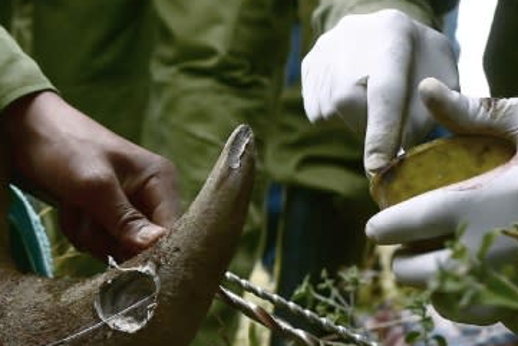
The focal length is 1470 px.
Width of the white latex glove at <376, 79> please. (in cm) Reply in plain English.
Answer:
The white latex glove at <376, 79>: about 9.6 centimetres.
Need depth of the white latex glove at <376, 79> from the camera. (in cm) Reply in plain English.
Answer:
Estimated at 111.0 centimetres.
